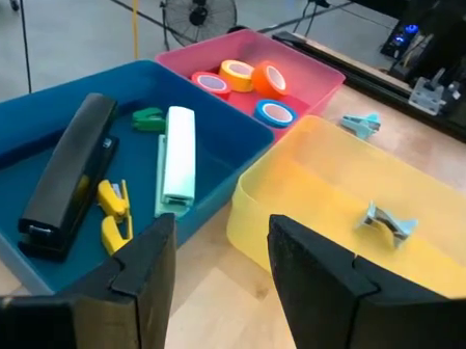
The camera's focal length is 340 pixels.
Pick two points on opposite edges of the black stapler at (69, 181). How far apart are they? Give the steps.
Real span ≈ 15.3 cm
Endpoints: (34, 256), (109, 98)
Span in pixels = √((109 - 34)² + (256 - 98)²) = 175 px
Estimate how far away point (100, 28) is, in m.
2.70
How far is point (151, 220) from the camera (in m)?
0.31
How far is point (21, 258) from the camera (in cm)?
18.8
